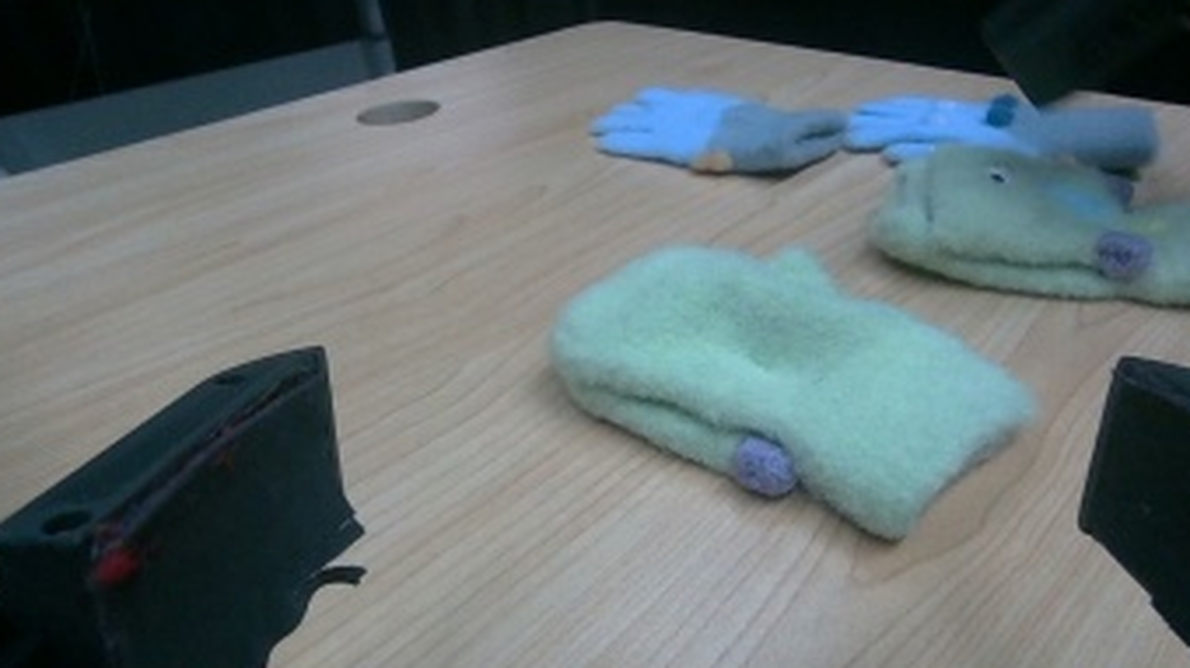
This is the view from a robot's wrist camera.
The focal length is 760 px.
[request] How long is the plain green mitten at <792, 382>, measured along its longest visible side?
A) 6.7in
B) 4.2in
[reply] B) 4.2in
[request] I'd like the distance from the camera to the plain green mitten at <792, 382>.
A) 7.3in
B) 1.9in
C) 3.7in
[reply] A) 7.3in
